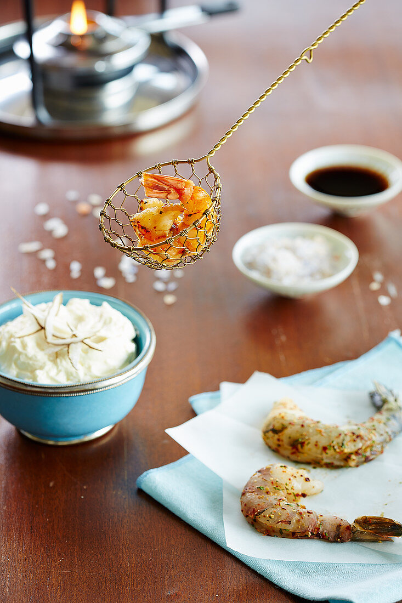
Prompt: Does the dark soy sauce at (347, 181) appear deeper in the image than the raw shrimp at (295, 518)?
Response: Yep.

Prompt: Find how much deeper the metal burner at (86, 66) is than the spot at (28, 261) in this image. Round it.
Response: 15 centimeters.

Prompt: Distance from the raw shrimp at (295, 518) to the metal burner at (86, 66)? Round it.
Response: 49 centimeters.

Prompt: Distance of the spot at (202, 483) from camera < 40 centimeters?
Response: Nope.

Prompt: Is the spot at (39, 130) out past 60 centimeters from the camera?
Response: Yep.

